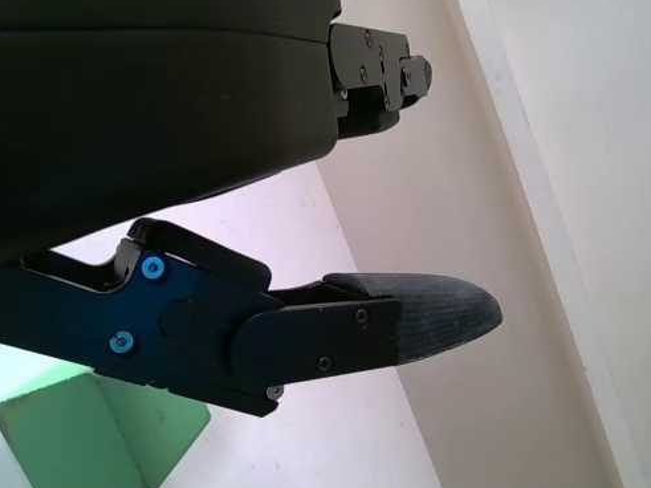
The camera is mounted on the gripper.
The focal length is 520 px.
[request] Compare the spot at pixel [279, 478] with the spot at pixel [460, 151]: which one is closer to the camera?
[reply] The spot at pixel [279, 478].
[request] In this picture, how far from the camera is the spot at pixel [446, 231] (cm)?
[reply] 53.8 cm.
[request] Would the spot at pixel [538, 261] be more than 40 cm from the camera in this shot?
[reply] Yes.
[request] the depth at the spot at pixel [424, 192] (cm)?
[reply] 53.2 cm.
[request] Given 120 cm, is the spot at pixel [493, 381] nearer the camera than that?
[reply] Yes.
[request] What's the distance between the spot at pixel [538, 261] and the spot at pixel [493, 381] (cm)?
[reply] 14.2 cm.
